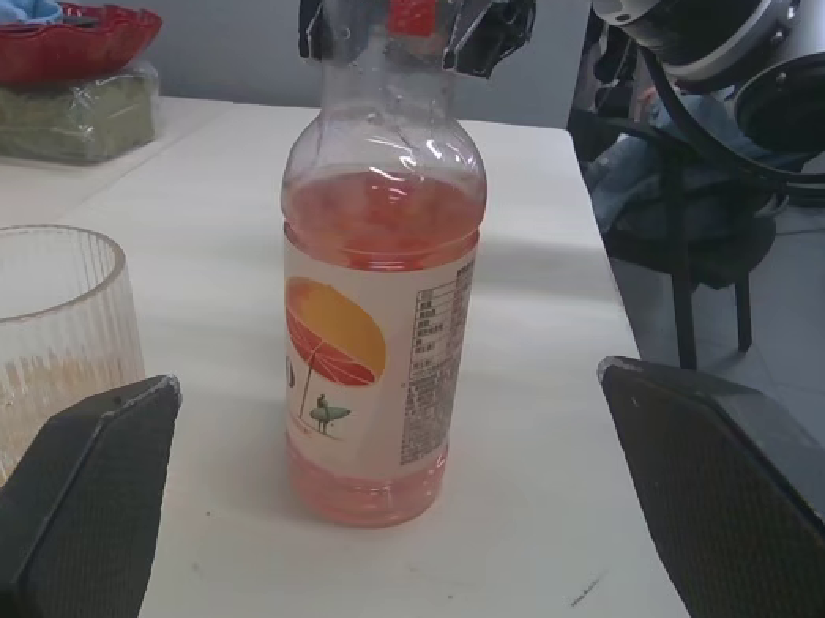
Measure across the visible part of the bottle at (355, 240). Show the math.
Actual size ≈ 5.6 cm
Endpoints: (286, 240), (477, 240)
Apparent size = 477 - 286 = 191 px
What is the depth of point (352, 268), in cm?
17.2
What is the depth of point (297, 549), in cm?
21.5
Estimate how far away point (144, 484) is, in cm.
8.2
